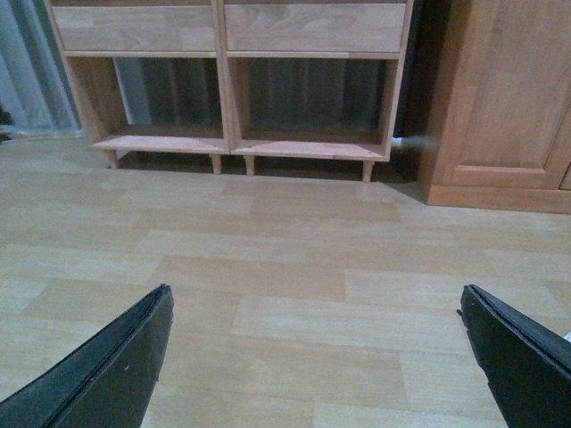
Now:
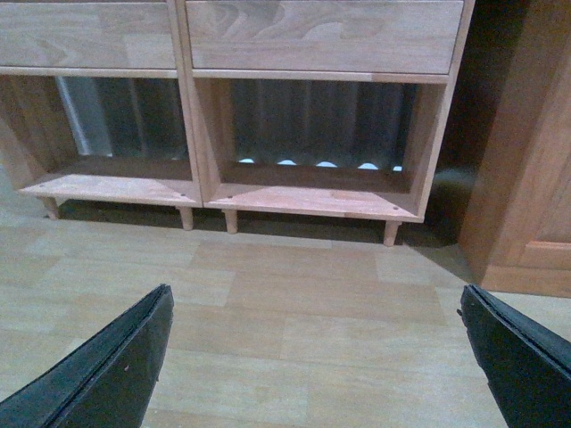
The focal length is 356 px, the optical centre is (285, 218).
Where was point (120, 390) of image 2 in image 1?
on the gripper
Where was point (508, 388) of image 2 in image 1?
on the gripper
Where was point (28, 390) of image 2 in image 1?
on the gripper
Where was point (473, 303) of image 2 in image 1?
on the gripper
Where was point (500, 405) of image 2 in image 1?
on the gripper
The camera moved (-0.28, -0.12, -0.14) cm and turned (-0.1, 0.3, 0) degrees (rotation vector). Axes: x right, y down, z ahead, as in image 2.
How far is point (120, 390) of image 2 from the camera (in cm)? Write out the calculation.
In image 1: it moves with the camera, so can't triangulate
Estimated depth ≈ 7.5 cm
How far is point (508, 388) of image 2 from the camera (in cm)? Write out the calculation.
In image 1: it moves with the camera, so can't triangulate
Estimated depth ≈ 8.3 cm
